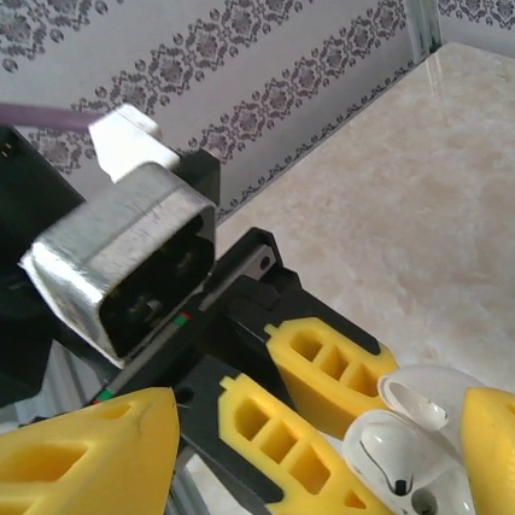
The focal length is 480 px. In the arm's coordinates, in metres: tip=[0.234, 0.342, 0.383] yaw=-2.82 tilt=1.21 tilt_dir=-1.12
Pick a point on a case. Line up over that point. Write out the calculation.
Case: pixel (413, 474)
Where the gripper would land: (380, 479)
Error right in the image ≈ 0.009 m
Error up in the image ≈ 0.000 m
Image right, in the arm's axes = (cos(yaw), sin(yaw)) = (cos(-2.82), sin(-2.82)) = (-0.949, -0.316)
Image up, in the arm's axes = (-sin(yaw), cos(yaw)) = (0.316, -0.949)
Move = error right · image right + error up · image up = 0.009 · (-0.949, -0.316) + 0.000 · (0.316, -0.949) = (-0.009, -0.003) m
New position = tip + move = (0.234, 0.342) + (-0.009, -0.003) = (0.225, 0.339) m
Distance to move = √((-0.009)² + (-0.003)²) = 0.009 m
Already lined up (within 0.02 m)? 0.009 < 0.02, so yes
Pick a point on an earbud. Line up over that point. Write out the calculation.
Earbud: pixel (388, 456)
Where the gripper would land: (380, 479)
Error right in the image ≈ 0.004 m
Error up in the image ≈ 0.005 m
Image right, in the arm's axes = (cos(yaw), sin(yaw)) = (cos(-2.82), sin(-2.82)) = (-0.949, -0.316)
Image up, in the arm's axes = (-sin(yaw), cos(yaw)) = (0.316, -0.949)
Move = error right · image right + error up · image up = 0.004 · (-0.949, -0.316) + 0.005 · (0.316, -0.949) = (-0.002, -0.006) m
New position = tip + move = (0.234, 0.342) + (-0.002, -0.006) = (0.232, 0.336) m
Distance to move = √((-0.002)² + (-0.006)²) = 0.006 m
Already lined up (within 0.02 m)? 0.006 < 0.02, so yes
